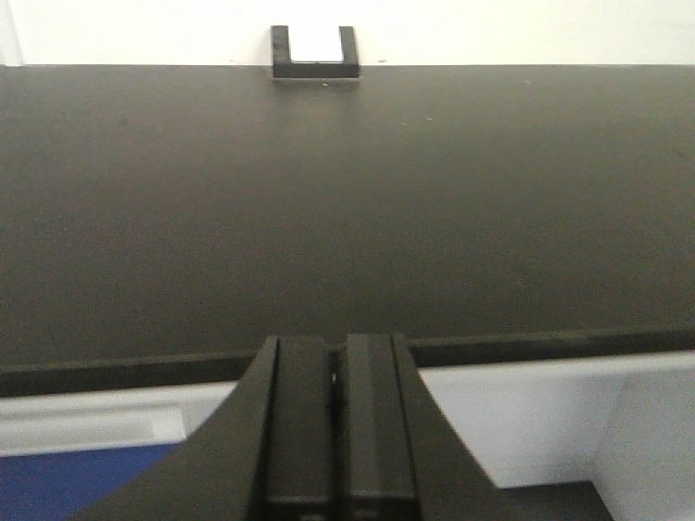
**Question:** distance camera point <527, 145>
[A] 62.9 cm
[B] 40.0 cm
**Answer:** A

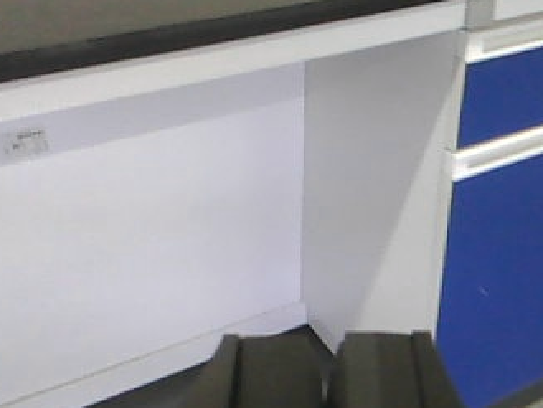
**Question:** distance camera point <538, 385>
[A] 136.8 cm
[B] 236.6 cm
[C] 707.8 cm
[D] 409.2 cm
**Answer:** A

